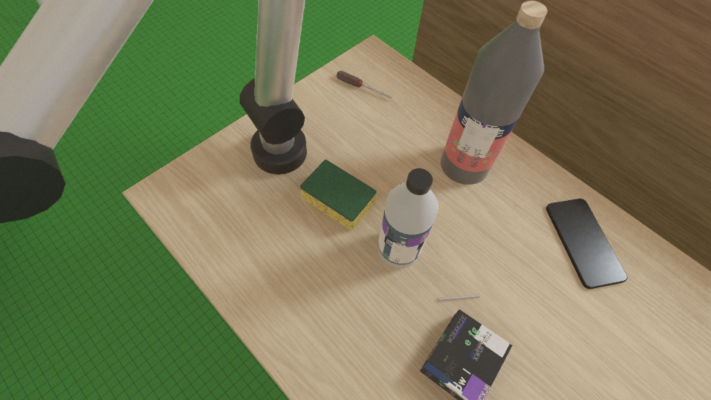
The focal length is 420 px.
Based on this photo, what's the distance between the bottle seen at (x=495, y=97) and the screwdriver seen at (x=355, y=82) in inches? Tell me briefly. Straight line: 13.5 in.
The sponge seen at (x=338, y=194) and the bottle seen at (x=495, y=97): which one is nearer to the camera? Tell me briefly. Looks like the bottle.
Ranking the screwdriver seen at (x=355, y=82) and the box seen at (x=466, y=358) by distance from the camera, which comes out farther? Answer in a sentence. The screwdriver is deeper.
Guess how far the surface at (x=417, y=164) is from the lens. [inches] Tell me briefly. Depth: 29.7 in.
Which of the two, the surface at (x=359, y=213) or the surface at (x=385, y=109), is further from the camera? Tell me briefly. Probably the surface at (x=385, y=109).
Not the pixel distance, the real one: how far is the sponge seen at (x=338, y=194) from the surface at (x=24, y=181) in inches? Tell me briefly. About 16.5 in, straight-line.
